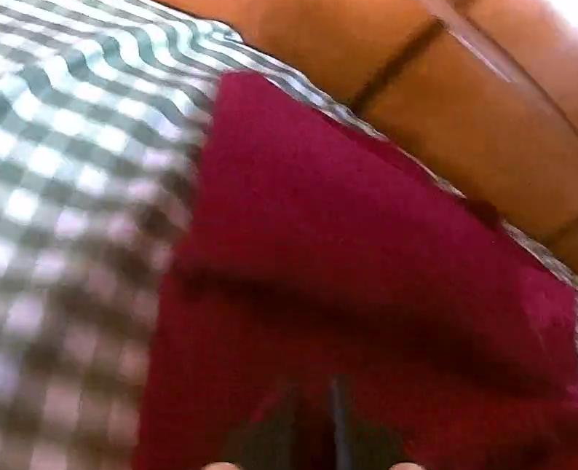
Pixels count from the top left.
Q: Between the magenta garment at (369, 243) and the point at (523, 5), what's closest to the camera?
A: The magenta garment at (369, 243) is nearer the lens.
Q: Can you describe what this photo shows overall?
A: A blurry close-up shows a deep magenta piece of fabric, possibly a garment, spread over a checked cloth in green and white. Behind it is an orange-brown surface with dark lines running across it, and the tips of a gripper show at the bottom edge.
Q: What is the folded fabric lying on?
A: It is lying on a green and white checked cloth.
